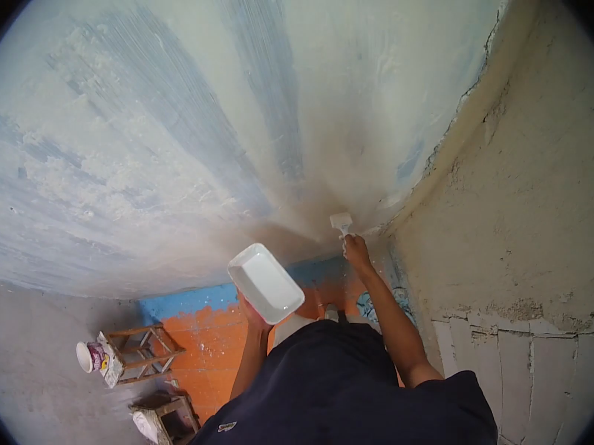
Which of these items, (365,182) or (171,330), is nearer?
(365,182)

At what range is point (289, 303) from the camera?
0.57m

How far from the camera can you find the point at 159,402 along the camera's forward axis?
1.25 metres

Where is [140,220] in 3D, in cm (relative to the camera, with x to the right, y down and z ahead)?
(-40.7, -0.9, 49.4)

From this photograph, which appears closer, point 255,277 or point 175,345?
point 255,277

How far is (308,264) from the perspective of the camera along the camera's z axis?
5.234ft

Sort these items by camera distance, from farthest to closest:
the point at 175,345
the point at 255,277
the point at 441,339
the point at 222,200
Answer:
the point at 175,345 > the point at 441,339 > the point at 255,277 > the point at 222,200

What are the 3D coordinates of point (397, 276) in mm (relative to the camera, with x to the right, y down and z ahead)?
(699, 373, 1449)

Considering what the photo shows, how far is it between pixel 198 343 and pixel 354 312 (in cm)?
123.6

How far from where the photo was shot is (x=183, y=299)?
162.5 cm

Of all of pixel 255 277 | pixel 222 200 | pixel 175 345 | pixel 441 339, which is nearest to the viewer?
pixel 222 200

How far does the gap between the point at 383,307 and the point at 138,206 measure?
0.61m

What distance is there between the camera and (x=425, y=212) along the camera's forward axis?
3.016ft

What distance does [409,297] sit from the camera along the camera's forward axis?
1335 mm

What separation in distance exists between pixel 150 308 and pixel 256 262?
66.60 inches

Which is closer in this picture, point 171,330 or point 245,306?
point 245,306

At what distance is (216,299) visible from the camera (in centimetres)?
159.4

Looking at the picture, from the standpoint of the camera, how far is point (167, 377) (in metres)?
1.44

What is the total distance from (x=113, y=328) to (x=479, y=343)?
2515mm

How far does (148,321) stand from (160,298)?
274 mm

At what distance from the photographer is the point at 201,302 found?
1.60 m

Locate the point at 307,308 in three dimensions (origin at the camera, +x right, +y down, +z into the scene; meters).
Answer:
(0.071, 0.585, 1.488)

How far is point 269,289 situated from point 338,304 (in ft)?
3.42
